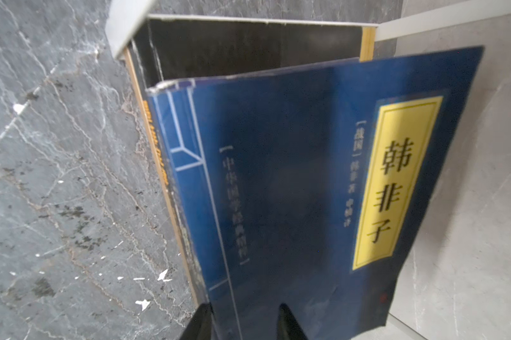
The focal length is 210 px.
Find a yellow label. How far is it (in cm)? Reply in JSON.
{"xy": [405, 120], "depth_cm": 9.4}
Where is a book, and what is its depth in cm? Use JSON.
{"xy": [301, 155], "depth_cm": 8.3}
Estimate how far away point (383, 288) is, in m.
0.153
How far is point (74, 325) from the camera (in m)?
0.143
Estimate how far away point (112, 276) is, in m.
0.149
